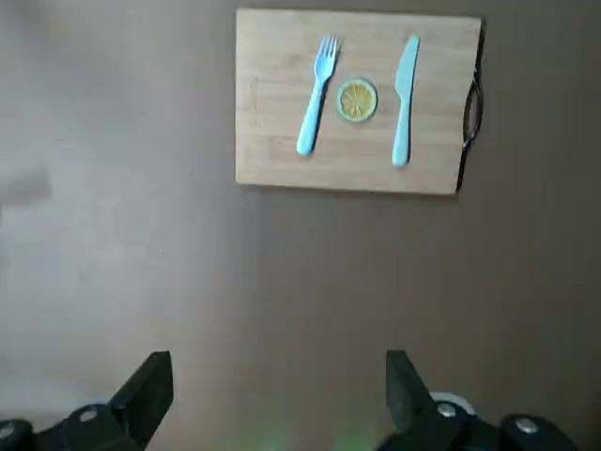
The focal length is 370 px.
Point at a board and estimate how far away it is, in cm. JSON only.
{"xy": [276, 39], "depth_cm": 49.9}
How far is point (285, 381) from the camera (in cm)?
65.1
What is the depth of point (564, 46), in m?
0.49
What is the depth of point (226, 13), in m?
0.51
